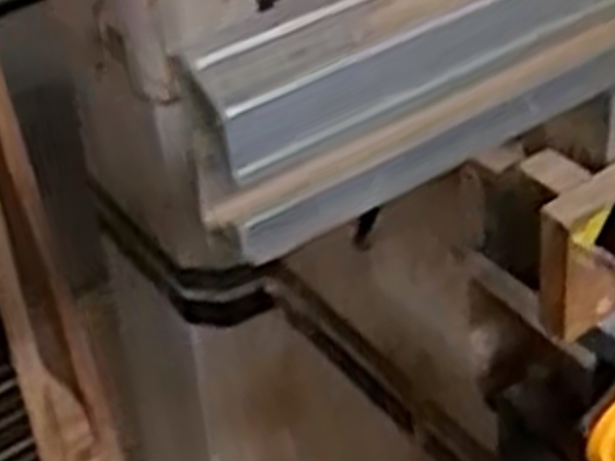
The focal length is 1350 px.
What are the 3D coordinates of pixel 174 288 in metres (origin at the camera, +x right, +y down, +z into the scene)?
(-0.137, 0.060, 1.425)

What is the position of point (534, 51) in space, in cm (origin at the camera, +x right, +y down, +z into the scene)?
(9.3, -7.4, 55.1)

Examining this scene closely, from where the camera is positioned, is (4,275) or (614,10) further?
(4,275)

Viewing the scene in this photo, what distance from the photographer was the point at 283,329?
1.490 metres

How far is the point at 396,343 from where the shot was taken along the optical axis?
51.52 inches

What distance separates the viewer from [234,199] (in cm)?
51.0

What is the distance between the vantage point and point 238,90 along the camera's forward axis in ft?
1.526

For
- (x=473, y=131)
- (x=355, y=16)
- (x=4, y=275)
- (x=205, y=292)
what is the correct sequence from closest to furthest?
(x=355, y=16) < (x=473, y=131) < (x=4, y=275) < (x=205, y=292)

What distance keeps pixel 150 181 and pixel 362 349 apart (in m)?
0.270

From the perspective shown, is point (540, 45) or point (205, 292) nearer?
point (540, 45)

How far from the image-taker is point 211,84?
458 mm

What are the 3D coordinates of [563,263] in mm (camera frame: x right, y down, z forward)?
(121, 16, 635)

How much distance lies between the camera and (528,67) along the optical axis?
556 millimetres

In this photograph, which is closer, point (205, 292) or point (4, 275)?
point (4, 275)

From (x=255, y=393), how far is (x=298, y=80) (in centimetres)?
110.5

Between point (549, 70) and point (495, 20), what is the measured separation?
0.187 feet

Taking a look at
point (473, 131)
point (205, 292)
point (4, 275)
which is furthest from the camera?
point (205, 292)

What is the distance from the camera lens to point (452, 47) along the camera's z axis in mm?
515

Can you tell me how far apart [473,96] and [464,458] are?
68.5 cm

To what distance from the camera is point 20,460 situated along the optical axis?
1.024 m

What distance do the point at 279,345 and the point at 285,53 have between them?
1.048 metres

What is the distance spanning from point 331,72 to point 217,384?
1074mm

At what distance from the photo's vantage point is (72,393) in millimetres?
1057
